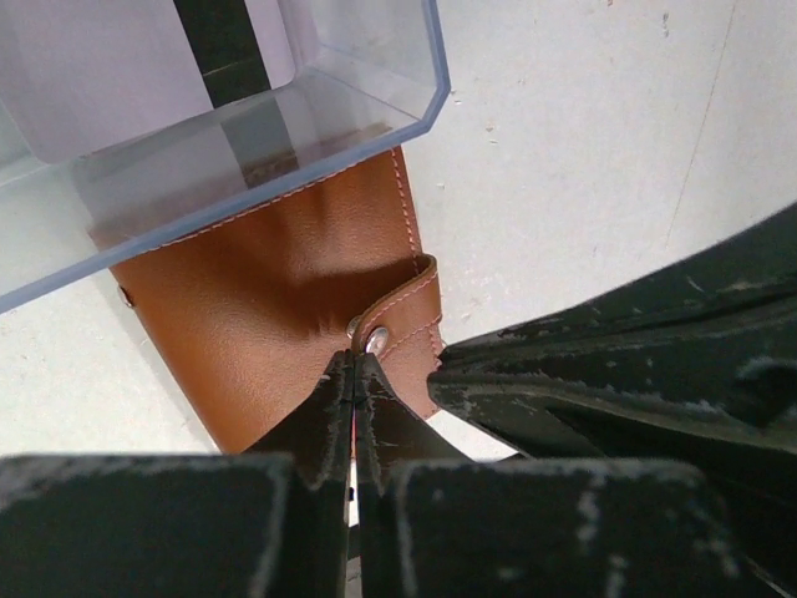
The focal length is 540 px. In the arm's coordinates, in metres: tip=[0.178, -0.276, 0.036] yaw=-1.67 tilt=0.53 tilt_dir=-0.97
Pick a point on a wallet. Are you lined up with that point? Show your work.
Wallet: pixel (300, 280)
Going straight down, the gripper lands at: (337, 343)
Gap right in the picture ≈ -0.009 m
Gap up in the picture ≈ 0.022 m
Picture right, in the arm's axes = (cos(yaw), sin(yaw)) = (cos(-1.67), sin(-1.67)) = (-0.099, -0.995)
Picture up, in the arm's axes = (-sin(yaw), cos(yaw)) = (0.995, -0.099)
Move = gap right × picture right + gap up × picture up = -0.009 × (-0.099, -0.995) + 0.022 × (0.995, -0.099) = (0.023, 0.007) m
Goal = tip + move = (0.178, -0.276) + (0.023, 0.007) = (0.201, -0.269) m
Length of the move = √(0.023² + 0.007²) = 0.024 m
Lined up (within 0.02 m)? 0.024 ≥ 0.02, so no
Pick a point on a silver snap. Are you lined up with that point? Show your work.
Silver snap: pixel (377, 339)
Going straight down, the gripper lands at: (337, 343)
Gap right in the picture ≈ 0.010 m
Gap up in the picture ≈ 0.002 m
Picture right, in the arm's axes = (cos(yaw), sin(yaw)) = (cos(-1.67), sin(-1.67)) = (-0.099, -0.995)
Picture up, in the arm's axes = (-sin(yaw), cos(yaw)) = (0.995, -0.099)
Move = gap right × picture right + gap up × picture up = 0.010 × (-0.099, -0.995) + 0.002 × (0.995, -0.099) = (0.001, -0.010) m
Goal = tip + move = (0.178, -0.276) + (0.001, -0.010) = (0.179, -0.286) m
Length of the move = √(0.001² + (-0.010)²) = 0.010 m
Lined up (within 0.02 m)? 0.010 < 0.02, so yes
